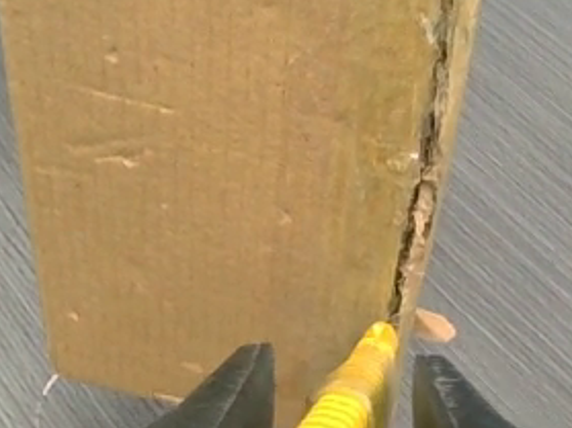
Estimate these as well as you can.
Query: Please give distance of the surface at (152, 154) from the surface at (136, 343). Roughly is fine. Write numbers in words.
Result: six centimetres
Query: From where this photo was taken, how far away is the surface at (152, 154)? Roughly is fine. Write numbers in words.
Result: eighteen centimetres
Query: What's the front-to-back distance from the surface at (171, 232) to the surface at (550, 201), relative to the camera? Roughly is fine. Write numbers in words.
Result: twenty-two centimetres
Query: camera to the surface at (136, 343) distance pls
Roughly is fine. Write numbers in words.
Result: twenty-one centimetres
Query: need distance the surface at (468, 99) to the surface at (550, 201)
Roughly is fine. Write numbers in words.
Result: eight centimetres
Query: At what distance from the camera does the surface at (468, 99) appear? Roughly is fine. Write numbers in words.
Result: forty-six centimetres
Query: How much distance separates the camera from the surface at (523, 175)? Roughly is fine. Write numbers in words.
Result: forty-three centimetres
